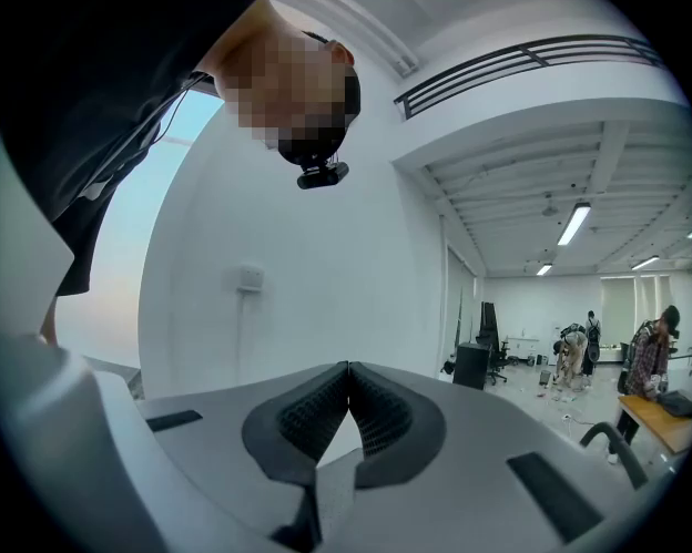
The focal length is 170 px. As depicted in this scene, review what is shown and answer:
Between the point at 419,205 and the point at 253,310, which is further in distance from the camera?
the point at 419,205

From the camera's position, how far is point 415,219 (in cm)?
140.2

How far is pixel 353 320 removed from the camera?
2.834 ft

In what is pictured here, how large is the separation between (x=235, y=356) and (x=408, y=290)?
1.173m

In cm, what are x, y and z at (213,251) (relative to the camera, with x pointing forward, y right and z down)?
(48.7, -45.5, -8.9)

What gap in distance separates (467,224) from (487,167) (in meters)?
1.262

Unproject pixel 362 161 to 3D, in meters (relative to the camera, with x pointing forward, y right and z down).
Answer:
(0.987, 0.104, -0.770)

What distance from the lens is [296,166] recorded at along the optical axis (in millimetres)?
695

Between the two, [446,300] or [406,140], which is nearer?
[406,140]

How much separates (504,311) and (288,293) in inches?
235.91

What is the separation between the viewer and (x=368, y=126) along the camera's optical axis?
1076mm

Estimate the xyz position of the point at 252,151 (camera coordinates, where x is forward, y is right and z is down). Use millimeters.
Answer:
(564, -400, -534)

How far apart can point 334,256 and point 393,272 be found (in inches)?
19.47

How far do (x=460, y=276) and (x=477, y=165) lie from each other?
2.554m

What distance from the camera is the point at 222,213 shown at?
50.6 cm

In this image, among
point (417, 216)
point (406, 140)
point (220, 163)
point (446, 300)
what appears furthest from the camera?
point (446, 300)

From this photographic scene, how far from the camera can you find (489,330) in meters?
3.633

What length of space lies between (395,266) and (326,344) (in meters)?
0.706

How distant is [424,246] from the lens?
58.59 inches

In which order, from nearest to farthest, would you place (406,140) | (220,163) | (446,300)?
(220,163)
(406,140)
(446,300)

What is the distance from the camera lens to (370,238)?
38.78 inches

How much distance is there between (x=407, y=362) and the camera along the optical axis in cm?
122.3

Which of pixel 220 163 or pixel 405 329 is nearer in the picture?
pixel 220 163
